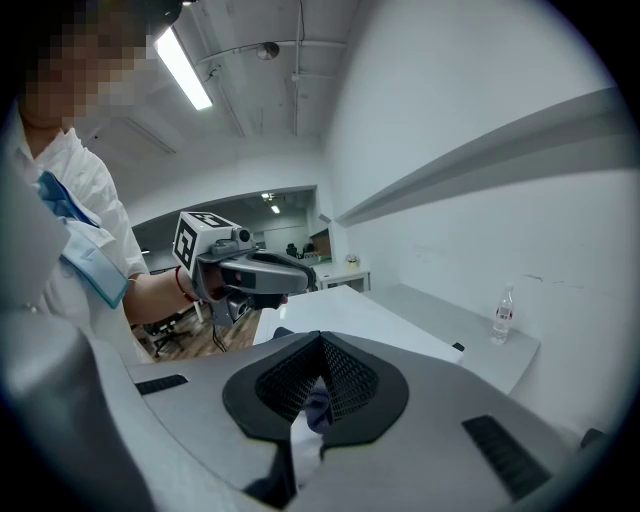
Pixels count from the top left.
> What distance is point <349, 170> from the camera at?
1.507m, roughly.
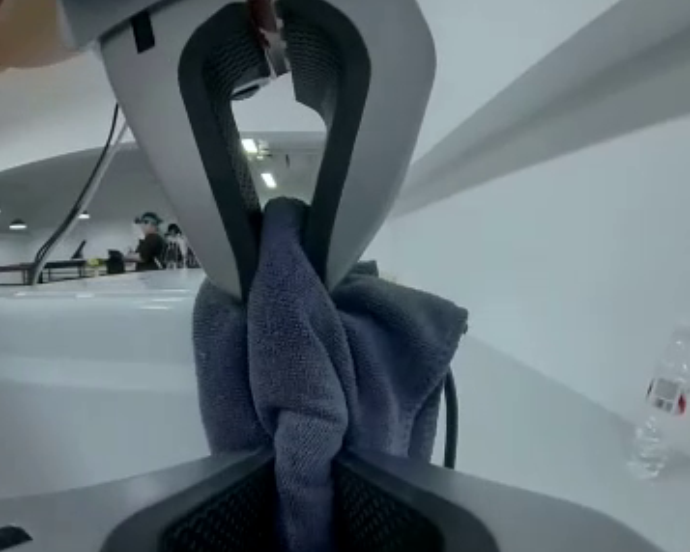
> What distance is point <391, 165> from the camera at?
0.079m, roughly.
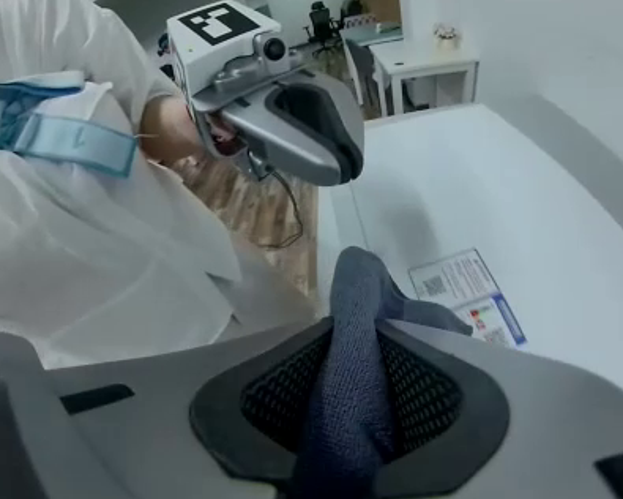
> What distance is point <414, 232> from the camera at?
0.227m, roughly.
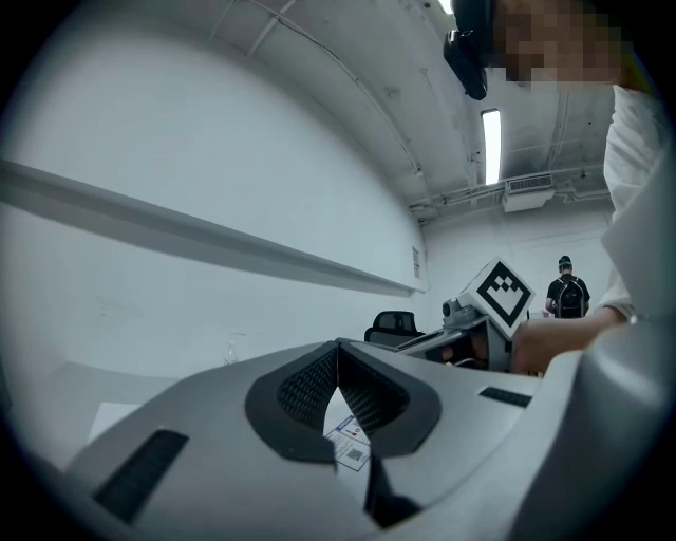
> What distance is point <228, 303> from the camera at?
0.725m, roughly.
